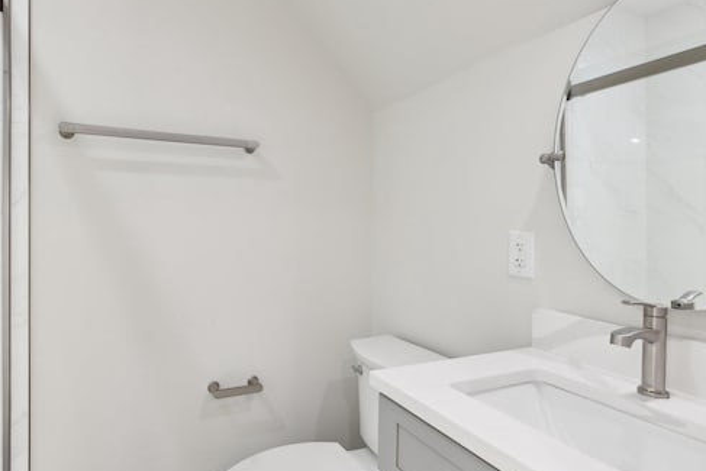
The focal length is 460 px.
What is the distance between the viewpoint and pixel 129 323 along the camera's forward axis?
1447 millimetres

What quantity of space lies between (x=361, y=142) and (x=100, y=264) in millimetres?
1076

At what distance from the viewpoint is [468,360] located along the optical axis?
1.05 metres

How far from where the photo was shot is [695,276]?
874mm

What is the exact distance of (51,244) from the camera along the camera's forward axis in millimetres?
1322

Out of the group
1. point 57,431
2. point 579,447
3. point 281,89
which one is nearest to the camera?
point 579,447

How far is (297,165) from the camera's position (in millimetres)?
1732

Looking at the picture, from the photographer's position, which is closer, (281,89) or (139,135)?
(139,135)

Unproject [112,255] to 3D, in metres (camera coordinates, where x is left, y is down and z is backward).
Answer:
(0.78, 0.07, -1.41)

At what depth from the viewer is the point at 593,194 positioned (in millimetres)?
1039

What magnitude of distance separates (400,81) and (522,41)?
0.49 metres

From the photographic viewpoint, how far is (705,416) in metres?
0.79

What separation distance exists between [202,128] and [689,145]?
4.37 ft

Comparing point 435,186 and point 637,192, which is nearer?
point 637,192

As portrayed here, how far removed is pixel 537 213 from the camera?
118 cm

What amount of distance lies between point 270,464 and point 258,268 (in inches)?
25.3

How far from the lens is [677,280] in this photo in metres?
0.90

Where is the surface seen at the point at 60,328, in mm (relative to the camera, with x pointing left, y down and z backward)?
(907, 287, -1340)

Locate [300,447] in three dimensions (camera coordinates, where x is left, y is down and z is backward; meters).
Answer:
(0.18, 0.70, -1.52)

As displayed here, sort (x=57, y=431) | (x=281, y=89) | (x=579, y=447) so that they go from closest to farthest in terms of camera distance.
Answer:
(x=579, y=447) → (x=57, y=431) → (x=281, y=89)

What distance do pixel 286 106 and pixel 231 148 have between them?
0.28 meters

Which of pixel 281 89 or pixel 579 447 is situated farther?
pixel 281 89

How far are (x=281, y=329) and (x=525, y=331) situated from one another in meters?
0.87
